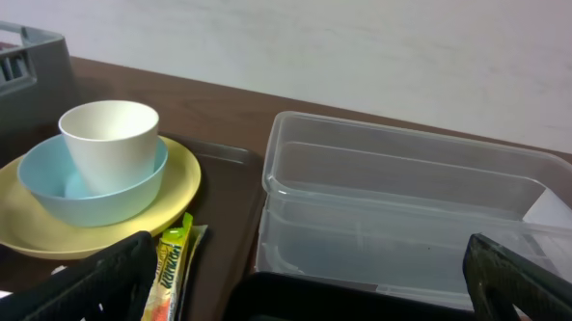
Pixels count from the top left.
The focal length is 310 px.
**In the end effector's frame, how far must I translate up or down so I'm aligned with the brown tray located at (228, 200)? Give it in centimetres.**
Down: 12.7cm

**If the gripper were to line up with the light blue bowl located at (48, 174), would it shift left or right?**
Left

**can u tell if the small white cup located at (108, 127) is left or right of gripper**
Left

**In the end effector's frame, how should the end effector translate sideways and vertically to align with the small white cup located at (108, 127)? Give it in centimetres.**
Left: 19.0cm / down: 3.6cm

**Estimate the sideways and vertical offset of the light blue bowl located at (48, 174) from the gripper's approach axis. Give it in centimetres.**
Left: 23.8cm / down: 7.1cm

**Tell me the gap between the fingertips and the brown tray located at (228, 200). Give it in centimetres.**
Approximately 26.6cm

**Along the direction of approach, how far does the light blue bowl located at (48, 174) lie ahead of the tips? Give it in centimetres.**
Approximately 17.5cm

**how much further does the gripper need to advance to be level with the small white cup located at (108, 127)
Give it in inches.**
Approximately 8.0in

